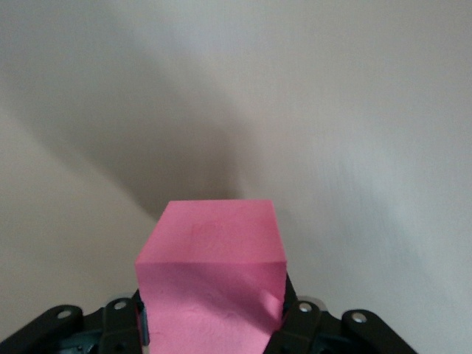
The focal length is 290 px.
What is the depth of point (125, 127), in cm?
19.9
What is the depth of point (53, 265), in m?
0.243
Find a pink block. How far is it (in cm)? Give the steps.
Location: (212, 261)
Edges: (137, 276), (285, 276)
Apparent size = 285 - 137 = 148 px
Actual size ≈ 5.8 cm
Depth = focal length · actual size / apparent size = 290 · 5.8 / 148 = 11.4 cm
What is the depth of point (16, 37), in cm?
18.2
